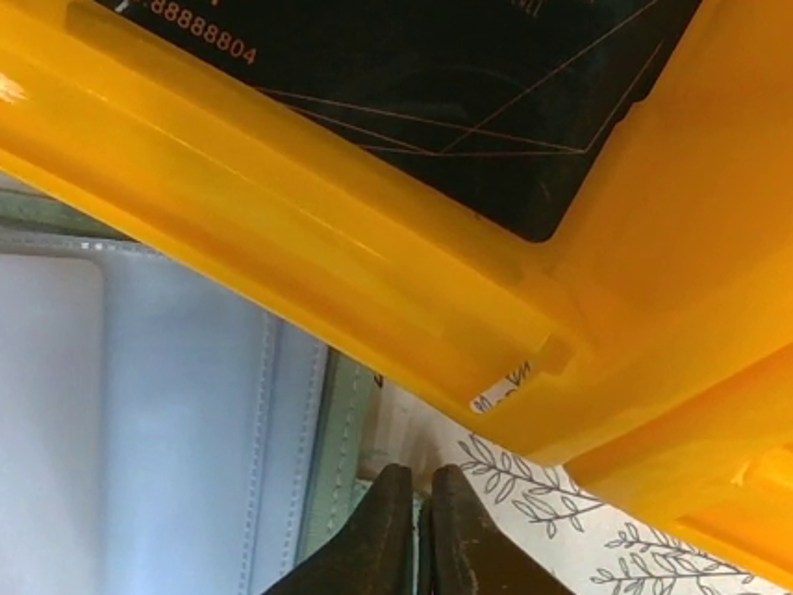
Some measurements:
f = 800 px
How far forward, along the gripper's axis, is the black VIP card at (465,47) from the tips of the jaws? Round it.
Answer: 4 cm
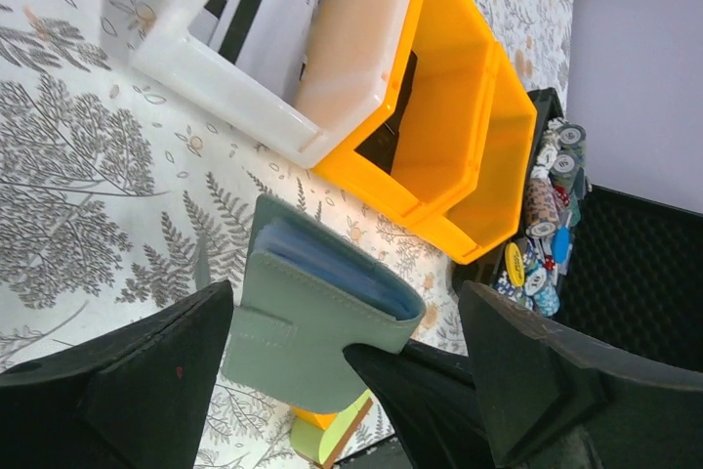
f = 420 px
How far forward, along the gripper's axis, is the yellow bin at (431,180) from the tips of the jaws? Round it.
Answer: 18 cm
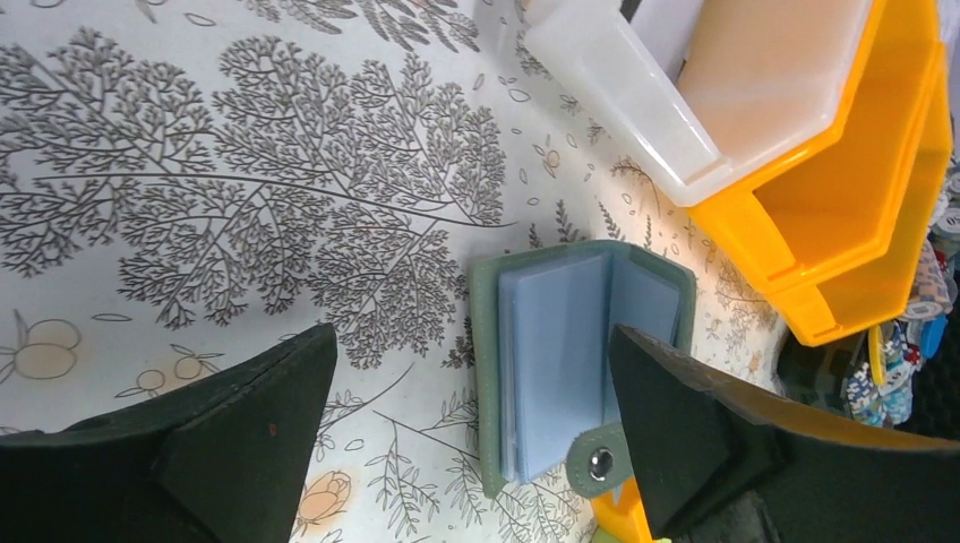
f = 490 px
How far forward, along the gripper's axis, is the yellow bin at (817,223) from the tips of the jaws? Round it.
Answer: 13 cm
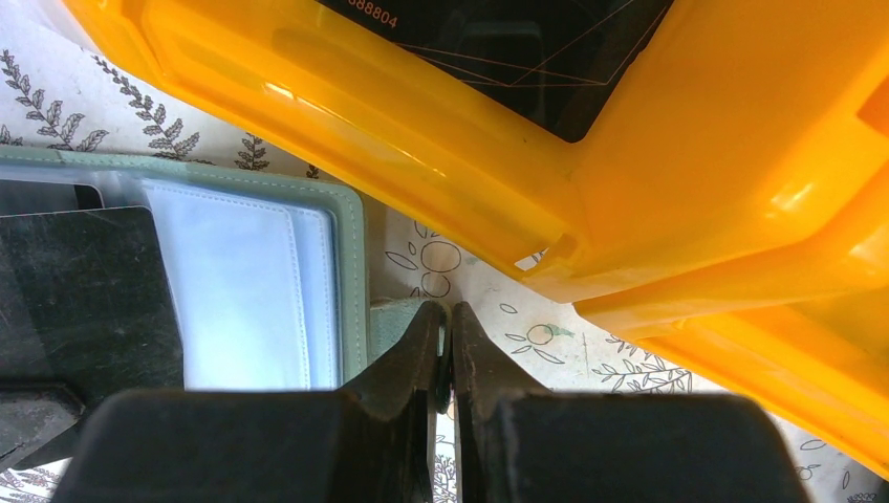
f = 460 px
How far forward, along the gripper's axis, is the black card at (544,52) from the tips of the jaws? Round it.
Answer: 3 cm
